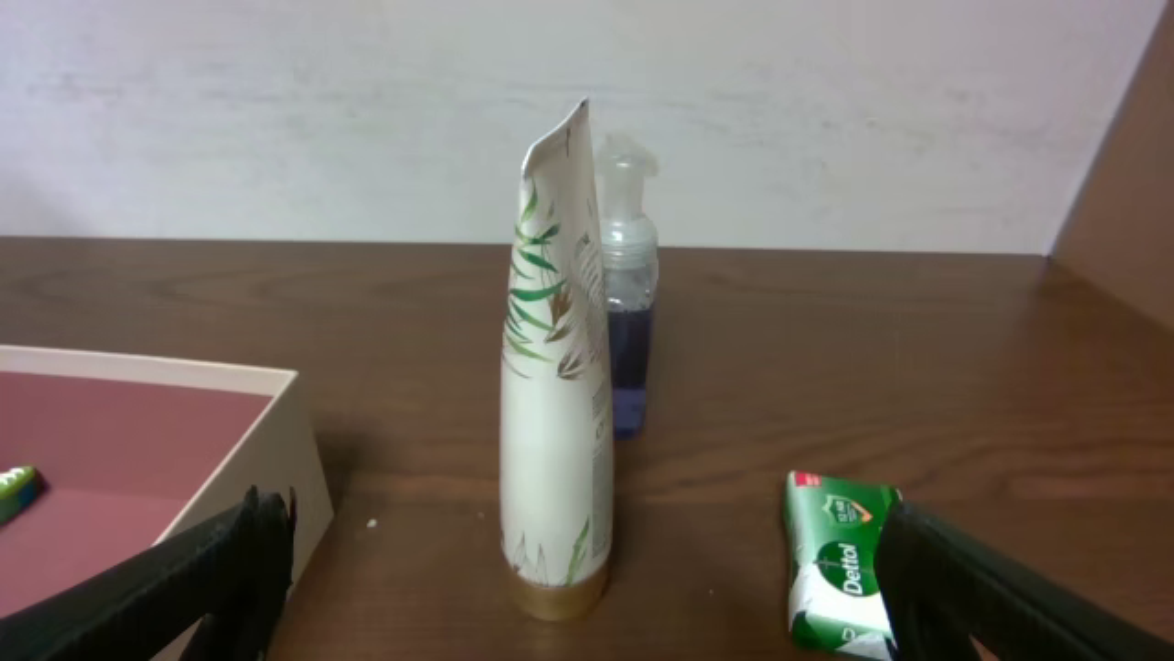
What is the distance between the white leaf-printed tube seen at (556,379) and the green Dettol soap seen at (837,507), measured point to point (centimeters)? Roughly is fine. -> ~18 cm.
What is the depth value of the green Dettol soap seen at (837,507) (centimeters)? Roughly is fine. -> ~29 cm.
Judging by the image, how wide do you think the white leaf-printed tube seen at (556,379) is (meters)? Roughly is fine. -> ~0.04 m.
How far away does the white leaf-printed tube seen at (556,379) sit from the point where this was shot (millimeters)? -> ~201 mm.
